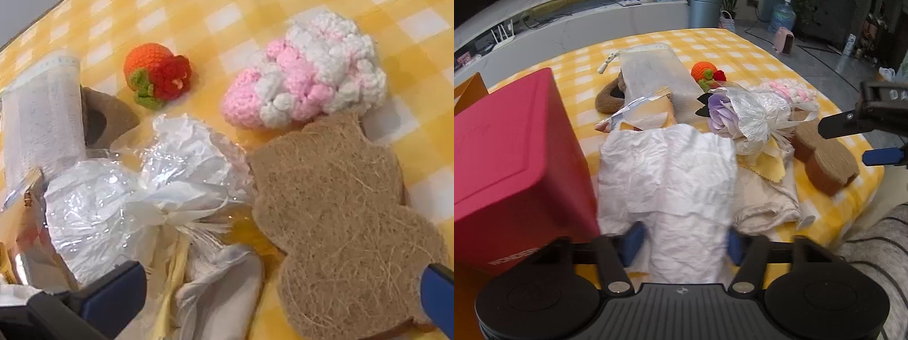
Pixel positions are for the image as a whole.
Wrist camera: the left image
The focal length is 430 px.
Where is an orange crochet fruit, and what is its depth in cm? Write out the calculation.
Position in the image: (157, 74)
Endpoints: (128, 87), (186, 57)
Apparent size = √((186 − 128)² + (87 − 57)²) = 65 px
Real size ≈ 4.9 cm
Depth = focal length × real size / apparent size = 430 × 4.9 / 65 = 32.4 cm
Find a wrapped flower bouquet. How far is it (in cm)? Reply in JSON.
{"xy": [155, 191], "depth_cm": 21.0}
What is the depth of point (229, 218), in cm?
22.3
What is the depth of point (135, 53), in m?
0.303
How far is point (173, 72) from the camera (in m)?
0.301
